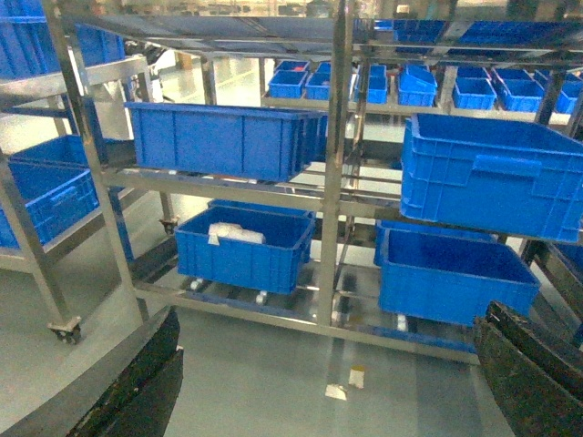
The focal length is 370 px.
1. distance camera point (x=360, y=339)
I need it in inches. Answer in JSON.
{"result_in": 42.0}
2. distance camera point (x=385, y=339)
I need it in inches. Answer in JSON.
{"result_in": 41.1}
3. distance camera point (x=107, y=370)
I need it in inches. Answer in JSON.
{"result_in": 2.9}
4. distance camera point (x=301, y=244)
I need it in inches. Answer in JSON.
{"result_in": 46.8}
